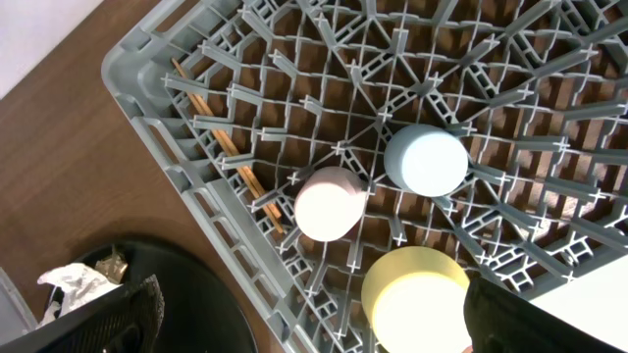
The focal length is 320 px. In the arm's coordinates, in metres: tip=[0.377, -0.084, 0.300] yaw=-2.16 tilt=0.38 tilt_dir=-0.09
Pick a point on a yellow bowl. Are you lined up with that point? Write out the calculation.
Yellow bowl: pixel (415, 285)
Where the gripper would land: (354, 191)
Error right in the picture ≈ 0.060 m
Error up in the picture ≈ -0.090 m
Picture right, in the arm's axes = (cos(yaw), sin(yaw)) = (cos(-2.16), sin(-2.16)) = (-0.556, -0.831)
Picture up, in the arm's axes = (-sin(yaw), cos(yaw)) = (0.831, -0.556)
Move = error right × picture right + error up × picture up = 0.060 × (-0.556, -0.831) + (-0.090) × (0.831, -0.556) = (-0.108, 0.000) m
Target = tip + move = (0.377, -0.084) + (-0.108, 0.000) = (0.269, -0.084) m
Length of the move = √((-0.108)² + 0.000²) = 0.108 m
Lined up (within 0.02 m)? 0.108 ≥ 0.02, so no
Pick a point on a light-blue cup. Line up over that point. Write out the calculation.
Light-blue cup: pixel (426, 157)
Where the gripper would land: (354, 191)
Error right in the picture ≈ 0.062 m
Error up in the picture ≈ 0.034 m
Picture right, in the arm's axes = (cos(yaw), sin(yaw)) = (cos(-2.16), sin(-2.16)) = (-0.556, -0.831)
Picture up, in the arm's axes = (-sin(yaw), cos(yaw)) = (0.831, -0.556)
Move = error right × picture right + error up × picture up = 0.062 × (-0.556, -0.831) + 0.034 × (0.831, -0.556) = (-0.006, -0.070) m
Target = tip + move = (0.377, -0.084) + (-0.006, -0.070) = (0.371, -0.154) m
Length of the move = √((-0.006)² + (-0.070)²) = 0.070 m
Already lined up (within 0.02 m)? 0.070 ≥ 0.02, so no
